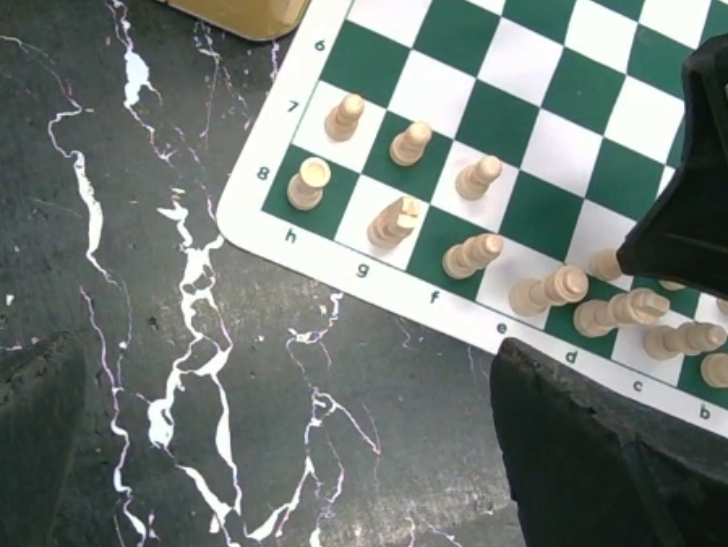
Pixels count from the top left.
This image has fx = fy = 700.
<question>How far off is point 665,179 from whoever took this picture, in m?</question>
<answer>0.382 meters</answer>
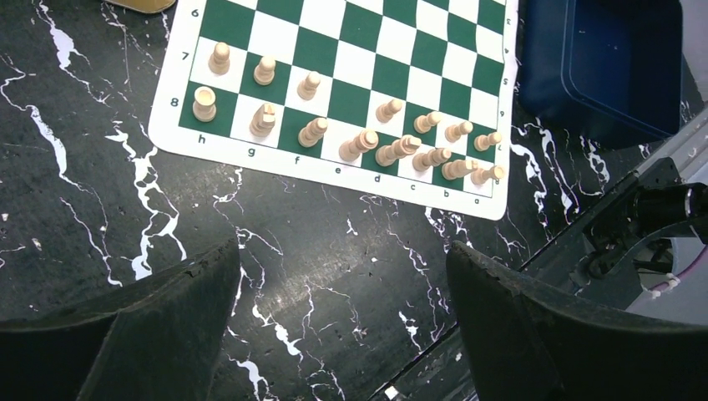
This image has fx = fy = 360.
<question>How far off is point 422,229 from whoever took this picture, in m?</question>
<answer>0.336 meters</answer>
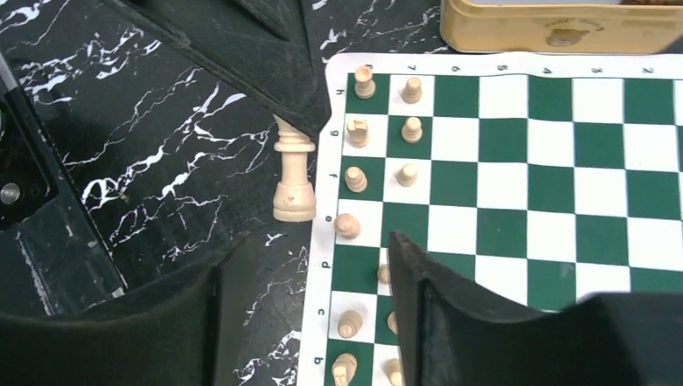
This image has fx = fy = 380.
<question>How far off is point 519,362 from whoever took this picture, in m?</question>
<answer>0.060 meters</answer>
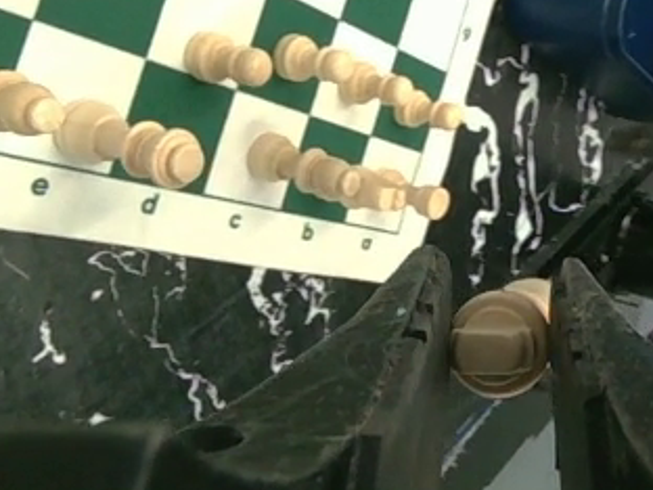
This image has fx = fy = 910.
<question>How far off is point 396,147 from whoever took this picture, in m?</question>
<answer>0.382 meters</answer>
